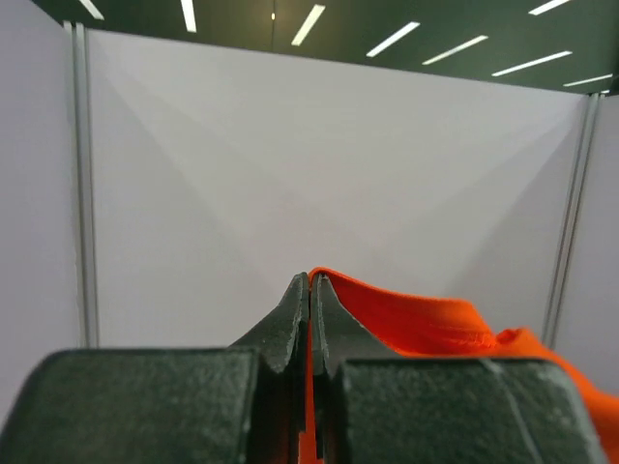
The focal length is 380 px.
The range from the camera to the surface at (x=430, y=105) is 913 millimeters.
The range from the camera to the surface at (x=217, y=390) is 32 millimeters.
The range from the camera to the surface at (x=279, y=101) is 832 millimeters.
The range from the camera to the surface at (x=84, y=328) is 797 millimeters.
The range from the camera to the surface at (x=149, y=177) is 797 millimeters.
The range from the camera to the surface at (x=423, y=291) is 996 millimeters.
